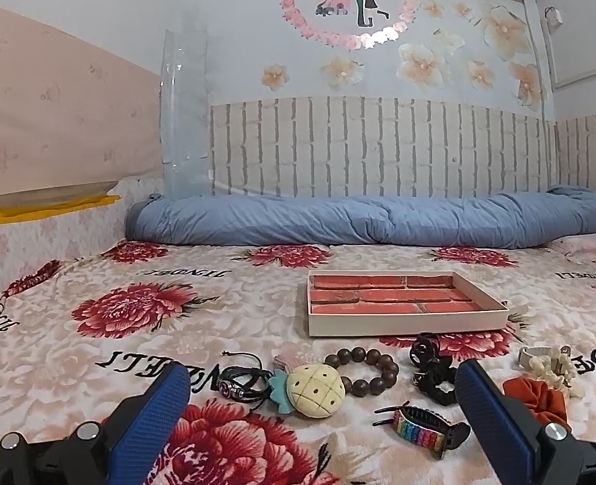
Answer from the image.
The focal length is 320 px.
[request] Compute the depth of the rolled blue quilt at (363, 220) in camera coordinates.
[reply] ~1086 mm.
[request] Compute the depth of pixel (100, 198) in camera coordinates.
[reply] ~1023 mm.
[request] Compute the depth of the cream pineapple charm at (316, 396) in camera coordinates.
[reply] ~273 mm.
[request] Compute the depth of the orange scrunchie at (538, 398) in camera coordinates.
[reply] ~210 mm.
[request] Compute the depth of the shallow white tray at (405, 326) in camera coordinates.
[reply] ~443 mm.
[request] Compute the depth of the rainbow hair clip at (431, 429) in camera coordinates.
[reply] ~224 mm.
